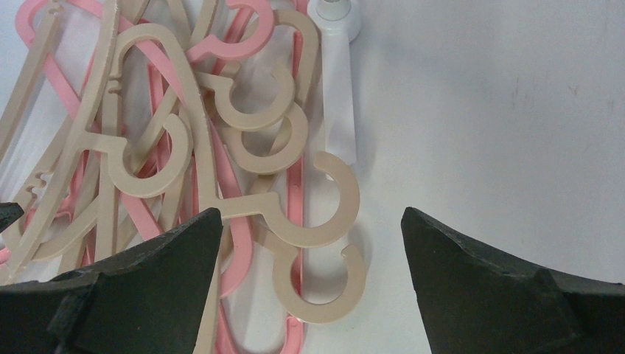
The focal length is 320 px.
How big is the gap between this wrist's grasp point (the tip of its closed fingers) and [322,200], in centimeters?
15.2

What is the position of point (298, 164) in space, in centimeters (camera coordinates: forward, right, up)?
(30.1, -1.6, 1.2)

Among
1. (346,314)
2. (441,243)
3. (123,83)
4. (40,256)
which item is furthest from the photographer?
(123,83)

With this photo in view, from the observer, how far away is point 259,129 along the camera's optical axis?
0.981 ft

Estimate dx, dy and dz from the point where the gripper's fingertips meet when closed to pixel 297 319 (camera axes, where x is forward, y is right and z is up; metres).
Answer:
(0.111, -0.013, -0.100)

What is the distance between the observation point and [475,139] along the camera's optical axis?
0.306 metres

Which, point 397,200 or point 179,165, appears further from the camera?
point 397,200

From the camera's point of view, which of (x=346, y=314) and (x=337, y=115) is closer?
(x=346, y=314)

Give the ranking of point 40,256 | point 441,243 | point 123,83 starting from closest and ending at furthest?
point 441,243
point 40,256
point 123,83

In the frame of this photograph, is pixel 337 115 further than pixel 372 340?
Yes

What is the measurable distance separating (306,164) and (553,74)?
0.874ft

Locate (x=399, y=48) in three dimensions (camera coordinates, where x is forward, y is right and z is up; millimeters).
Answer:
(339, 91, 138)

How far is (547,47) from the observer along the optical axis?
0.326 m

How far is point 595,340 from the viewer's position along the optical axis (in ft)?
0.170

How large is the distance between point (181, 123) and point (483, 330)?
0.889ft

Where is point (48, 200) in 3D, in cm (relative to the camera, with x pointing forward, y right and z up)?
(28.7, -24.4, -2.1)

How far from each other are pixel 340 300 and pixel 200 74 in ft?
0.841

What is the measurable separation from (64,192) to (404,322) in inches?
12.84

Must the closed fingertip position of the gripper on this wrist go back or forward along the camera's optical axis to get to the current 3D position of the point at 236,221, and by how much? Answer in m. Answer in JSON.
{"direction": "forward", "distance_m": 0.119}

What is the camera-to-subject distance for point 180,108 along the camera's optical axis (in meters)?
0.306

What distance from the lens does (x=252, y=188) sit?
0.302 m

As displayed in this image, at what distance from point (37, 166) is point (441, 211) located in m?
0.393

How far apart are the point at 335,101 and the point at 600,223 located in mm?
260

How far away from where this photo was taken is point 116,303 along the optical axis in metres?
0.069

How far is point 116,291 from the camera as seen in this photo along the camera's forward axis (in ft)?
0.226

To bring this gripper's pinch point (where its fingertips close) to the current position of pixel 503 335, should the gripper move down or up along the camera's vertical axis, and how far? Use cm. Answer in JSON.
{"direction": "down", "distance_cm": 1.9}

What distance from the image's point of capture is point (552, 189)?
0.942 ft
